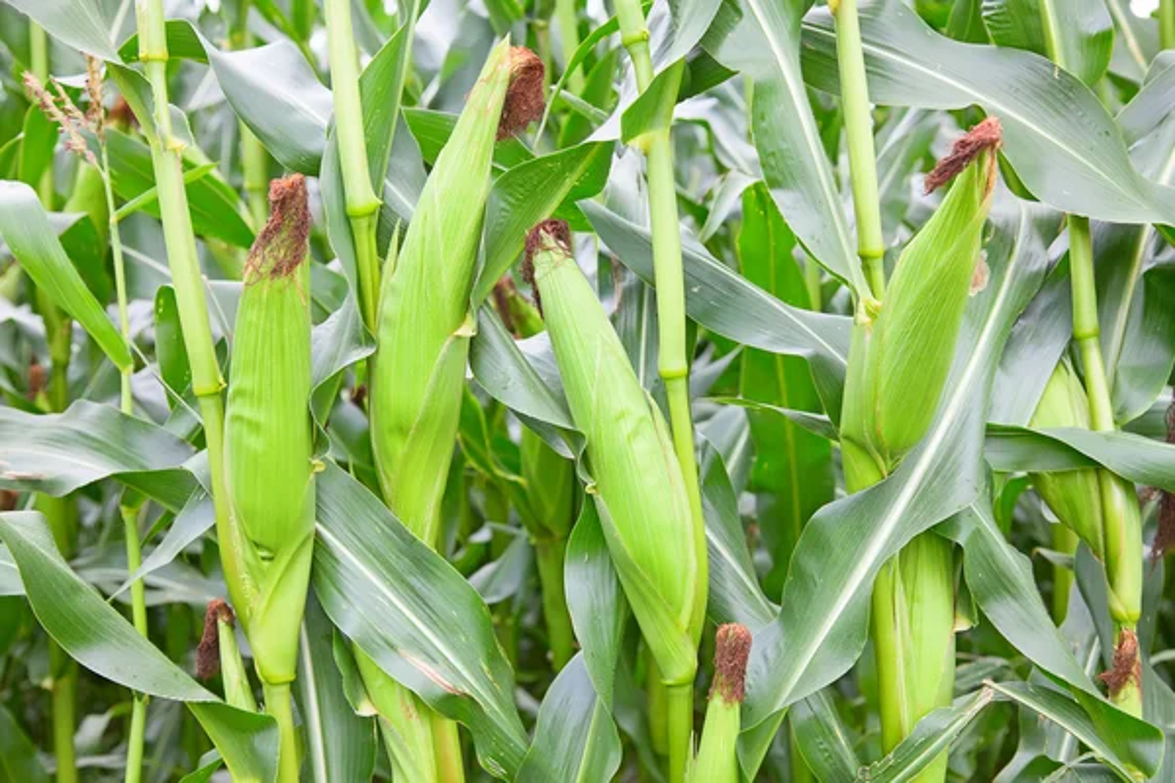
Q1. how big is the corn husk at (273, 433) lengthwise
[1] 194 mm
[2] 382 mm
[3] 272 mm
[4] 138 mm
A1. 3

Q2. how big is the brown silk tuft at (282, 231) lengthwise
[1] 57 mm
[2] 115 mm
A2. 1

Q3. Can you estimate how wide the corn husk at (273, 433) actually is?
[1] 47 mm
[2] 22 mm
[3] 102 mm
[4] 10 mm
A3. 1

